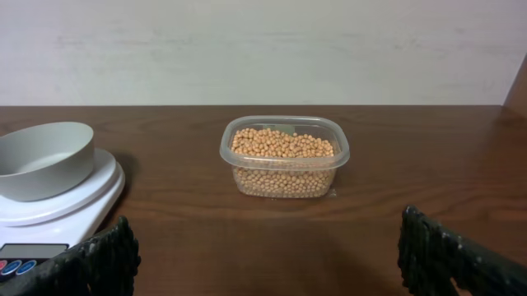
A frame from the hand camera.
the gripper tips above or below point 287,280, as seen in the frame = above
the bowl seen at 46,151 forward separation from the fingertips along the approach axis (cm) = 24.8
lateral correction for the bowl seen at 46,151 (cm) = 29.1 to the left
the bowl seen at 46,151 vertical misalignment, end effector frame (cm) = 8.4 down
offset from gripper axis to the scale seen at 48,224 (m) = 0.231 to the left, then 0.125 down
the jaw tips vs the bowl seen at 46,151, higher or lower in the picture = lower
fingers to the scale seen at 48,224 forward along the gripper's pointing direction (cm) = 15.2
